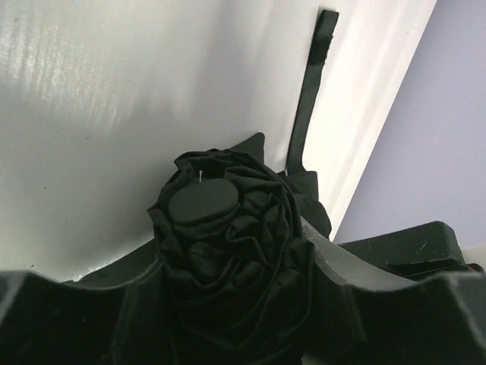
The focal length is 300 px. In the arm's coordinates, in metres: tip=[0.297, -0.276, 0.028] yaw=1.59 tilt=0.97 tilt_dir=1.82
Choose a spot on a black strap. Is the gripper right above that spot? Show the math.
Black strap: at (326, 23)
Going straight down, the gripper lands at: (194, 197)
Error right in the image ≈ 0.137 m
Error up in the image ≈ 0.064 m
Image right, in the arm's axes = (cos(yaw), sin(yaw)) = (cos(1.59), sin(1.59)) = (-0.019, 1.000)
Image up, in the arm's axes = (-sin(yaw), cos(yaw)) = (-1.000, -0.019)
Move = error right * image right + error up * image up = 0.137 * (-0.019, 1.000) + 0.064 * (-1.000, -0.019) = (-0.067, 0.136) m
Goal = tip + move = (0.297, -0.276) + (-0.067, 0.136) = (0.230, -0.140) m
Distance to move = sqrt((-0.067)^2 + 0.136^2) = 0.152 m
Lined up (within 0.02 m)? 0.152 >= 0.02, so no
